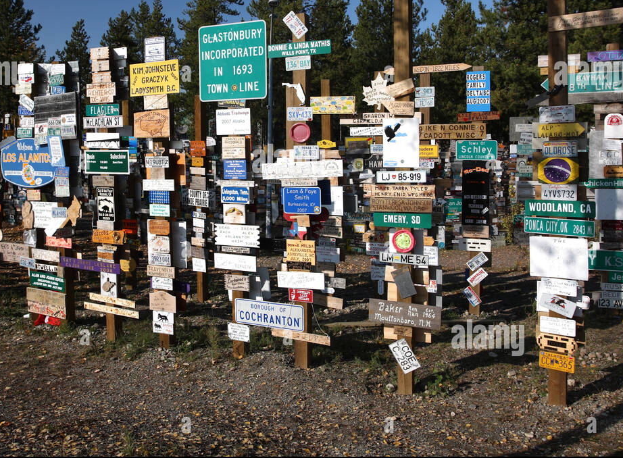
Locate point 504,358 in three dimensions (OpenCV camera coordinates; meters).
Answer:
(2.55, 1.70, 7.38)

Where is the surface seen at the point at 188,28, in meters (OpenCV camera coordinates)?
(-9.26, -15.03, 39.07)

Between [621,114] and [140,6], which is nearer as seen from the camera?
[621,114]

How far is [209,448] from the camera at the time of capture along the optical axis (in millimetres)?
5113

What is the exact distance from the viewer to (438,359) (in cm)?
738

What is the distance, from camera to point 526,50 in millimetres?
20624

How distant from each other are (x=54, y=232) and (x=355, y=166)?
25.0ft

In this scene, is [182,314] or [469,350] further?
[182,314]

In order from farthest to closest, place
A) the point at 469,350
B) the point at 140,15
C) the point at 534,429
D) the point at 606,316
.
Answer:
the point at 140,15
the point at 606,316
the point at 469,350
the point at 534,429

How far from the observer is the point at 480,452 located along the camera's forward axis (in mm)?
5046

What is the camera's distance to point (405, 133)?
604 cm

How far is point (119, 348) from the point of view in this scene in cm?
776

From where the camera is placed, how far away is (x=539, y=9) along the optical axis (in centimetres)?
2056

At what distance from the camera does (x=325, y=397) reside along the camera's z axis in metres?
6.19

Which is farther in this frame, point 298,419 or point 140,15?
point 140,15

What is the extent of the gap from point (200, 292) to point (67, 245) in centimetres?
275

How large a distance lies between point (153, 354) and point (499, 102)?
60.4 ft

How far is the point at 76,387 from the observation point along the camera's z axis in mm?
6613

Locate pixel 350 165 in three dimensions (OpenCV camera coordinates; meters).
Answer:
(0.99, -1.66, 13.84)

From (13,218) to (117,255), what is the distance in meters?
14.7

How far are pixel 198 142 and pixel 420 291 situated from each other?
5.10 meters

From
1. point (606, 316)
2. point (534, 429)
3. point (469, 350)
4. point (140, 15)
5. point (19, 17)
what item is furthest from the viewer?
point (140, 15)

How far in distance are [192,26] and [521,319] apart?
3476 cm
